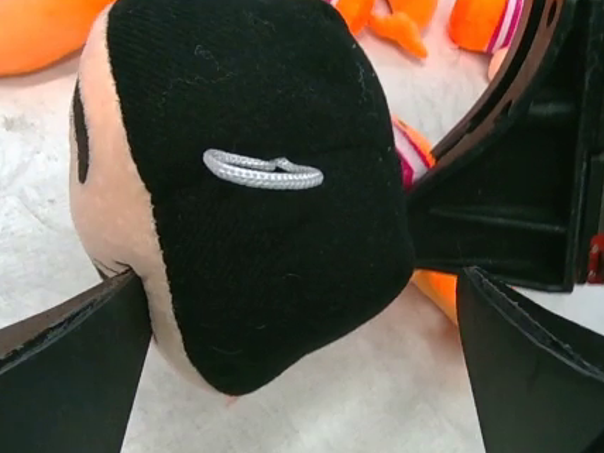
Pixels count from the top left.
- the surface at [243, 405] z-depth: 36 cm
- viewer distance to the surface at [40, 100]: 41 cm
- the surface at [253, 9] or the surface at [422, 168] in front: The surface at [253, 9]
